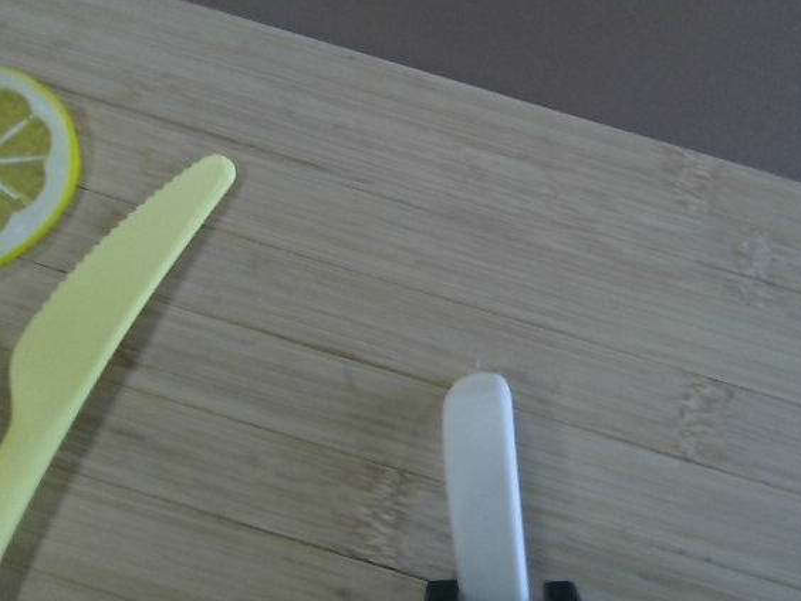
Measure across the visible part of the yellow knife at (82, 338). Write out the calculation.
Physical size ≈ 2.2 cm
Edge pixels: (39, 311), (109, 355)
Size in pixels = √((109 − 39)² + (355 − 311)²) = 83 px
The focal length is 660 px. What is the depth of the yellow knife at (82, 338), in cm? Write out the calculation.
Distance = focal length × physical size / size in pixels = 660 × 2.2 / 83 = 17.5 cm
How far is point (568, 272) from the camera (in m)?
0.182
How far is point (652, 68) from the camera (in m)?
0.215
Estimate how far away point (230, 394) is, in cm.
16.7
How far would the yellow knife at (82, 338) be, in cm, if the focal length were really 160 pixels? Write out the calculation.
Distance = focal length × physical size / size in pixels = 160 × 2.2 / 83 = 4.2 cm
